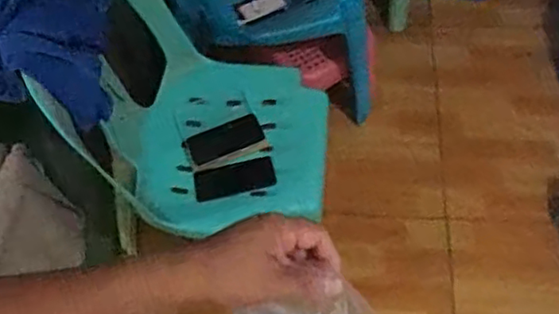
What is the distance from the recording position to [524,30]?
1706 mm

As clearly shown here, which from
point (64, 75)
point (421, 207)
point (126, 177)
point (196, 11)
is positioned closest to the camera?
point (64, 75)

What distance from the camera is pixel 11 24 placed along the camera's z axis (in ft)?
2.679

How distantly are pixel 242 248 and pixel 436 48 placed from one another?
1371 millimetres

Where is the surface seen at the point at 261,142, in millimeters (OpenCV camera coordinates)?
(-35, -28, 1195)

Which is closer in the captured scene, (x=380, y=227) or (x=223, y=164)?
(x=223, y=164)

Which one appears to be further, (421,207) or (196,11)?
(421,207)

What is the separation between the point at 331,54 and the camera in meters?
1.437

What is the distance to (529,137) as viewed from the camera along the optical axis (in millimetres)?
1549

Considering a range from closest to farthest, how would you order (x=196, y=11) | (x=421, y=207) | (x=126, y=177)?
(x=126, y=177)
(x=196, y=11)
(x=421, y=207)

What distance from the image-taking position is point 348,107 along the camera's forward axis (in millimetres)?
1595

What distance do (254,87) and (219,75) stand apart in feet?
0.246

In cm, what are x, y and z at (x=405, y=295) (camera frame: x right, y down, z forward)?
(27.7, 30.2, 140.1)

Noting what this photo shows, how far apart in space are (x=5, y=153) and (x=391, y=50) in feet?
3.534

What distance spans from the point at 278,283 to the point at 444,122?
120.1 centimetres

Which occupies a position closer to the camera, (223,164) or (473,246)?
(223,164)

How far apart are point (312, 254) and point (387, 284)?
37.69 inches

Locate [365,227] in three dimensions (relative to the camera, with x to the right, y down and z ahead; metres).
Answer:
(0.201, 0.165, 1.488)

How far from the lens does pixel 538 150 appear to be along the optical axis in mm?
1532

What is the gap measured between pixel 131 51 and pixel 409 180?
744 millimetres

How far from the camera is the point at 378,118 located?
1.594m

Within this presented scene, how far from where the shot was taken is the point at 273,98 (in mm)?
1235

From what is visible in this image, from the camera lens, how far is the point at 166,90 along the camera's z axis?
122.4 cm
